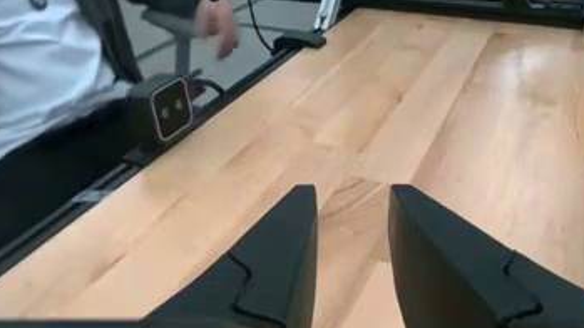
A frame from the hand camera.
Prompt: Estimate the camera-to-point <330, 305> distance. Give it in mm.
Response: Maybe 295 mm.

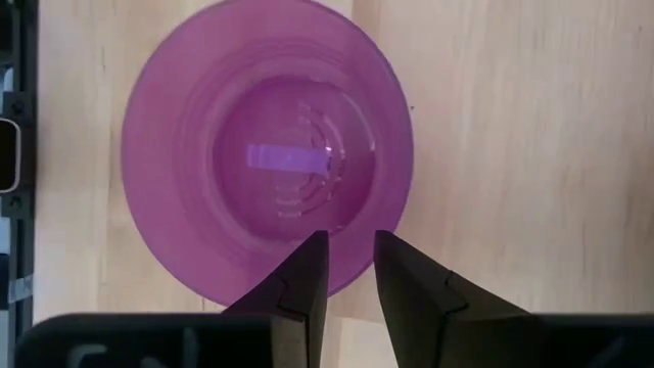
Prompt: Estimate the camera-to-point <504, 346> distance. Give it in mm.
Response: Maybe 44 mm.

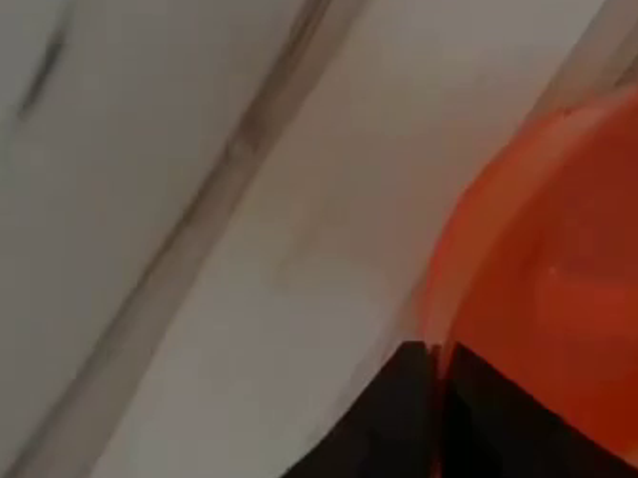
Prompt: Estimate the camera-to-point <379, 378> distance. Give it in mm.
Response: Maybe 88 mm.

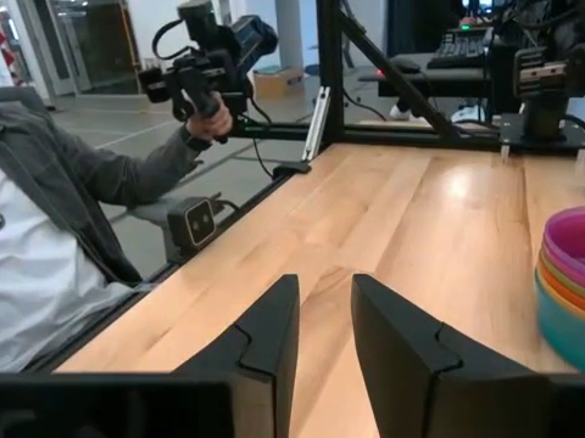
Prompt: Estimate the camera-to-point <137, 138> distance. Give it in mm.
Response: Maybe 3663 mm.

